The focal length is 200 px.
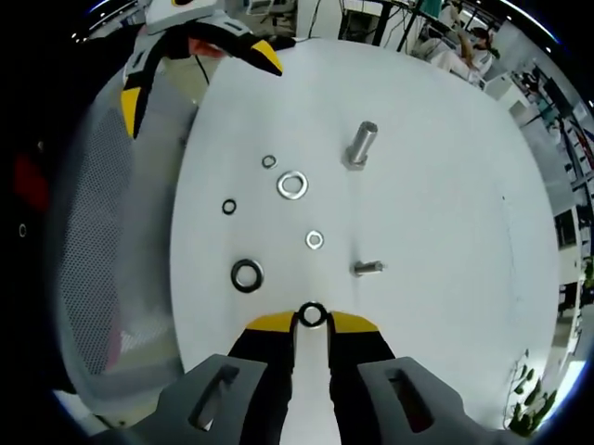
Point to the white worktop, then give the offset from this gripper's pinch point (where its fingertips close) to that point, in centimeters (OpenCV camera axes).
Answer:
(445,184), offset (21.1, -12.6, 11.5)

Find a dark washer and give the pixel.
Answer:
(314, 305)

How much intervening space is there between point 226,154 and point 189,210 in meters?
0.088

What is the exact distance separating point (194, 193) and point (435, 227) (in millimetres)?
317

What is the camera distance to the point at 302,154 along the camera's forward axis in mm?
237

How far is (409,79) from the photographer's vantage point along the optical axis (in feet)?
1.029

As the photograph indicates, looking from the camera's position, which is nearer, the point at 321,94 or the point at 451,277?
the point at 451,277

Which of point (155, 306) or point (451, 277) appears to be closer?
point (155, 306)

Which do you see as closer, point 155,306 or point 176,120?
point 155,306

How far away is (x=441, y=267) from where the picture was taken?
8.23 inches

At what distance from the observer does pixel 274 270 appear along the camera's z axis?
0.201 metres

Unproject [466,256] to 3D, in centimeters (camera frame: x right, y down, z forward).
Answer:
(23.8, 4.3, 21.5)

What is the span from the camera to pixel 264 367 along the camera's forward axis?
54mm

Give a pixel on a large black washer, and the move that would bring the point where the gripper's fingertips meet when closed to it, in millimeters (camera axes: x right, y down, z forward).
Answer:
[248, 275], offset (-63, -10, 72)

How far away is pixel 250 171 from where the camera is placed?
228 millimetres

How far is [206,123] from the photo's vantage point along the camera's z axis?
0.248 metres

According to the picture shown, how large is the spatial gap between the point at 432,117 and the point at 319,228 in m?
0.327

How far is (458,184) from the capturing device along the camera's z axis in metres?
0.244

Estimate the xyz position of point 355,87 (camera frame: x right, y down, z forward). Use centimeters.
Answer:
(9.3, -25.2, 28.3)

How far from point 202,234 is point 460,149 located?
1.471ft

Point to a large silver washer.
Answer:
(292,184)
